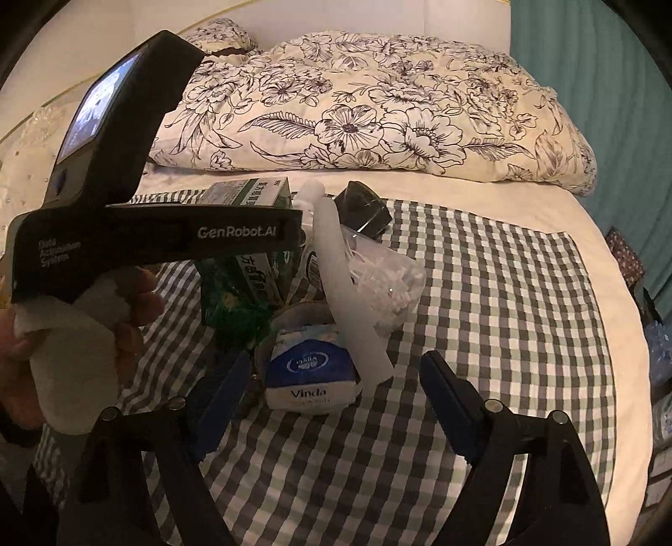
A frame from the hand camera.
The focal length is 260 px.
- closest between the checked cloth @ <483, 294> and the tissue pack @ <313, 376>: tissue pack
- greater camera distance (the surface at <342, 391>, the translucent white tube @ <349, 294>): translucent white tube @ <349, 294>
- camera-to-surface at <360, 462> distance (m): 0.139
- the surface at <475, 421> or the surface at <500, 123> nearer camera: surface at <475, 421>
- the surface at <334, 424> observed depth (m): 0.160
